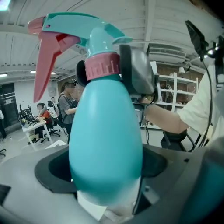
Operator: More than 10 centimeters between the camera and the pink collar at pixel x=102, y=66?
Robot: No
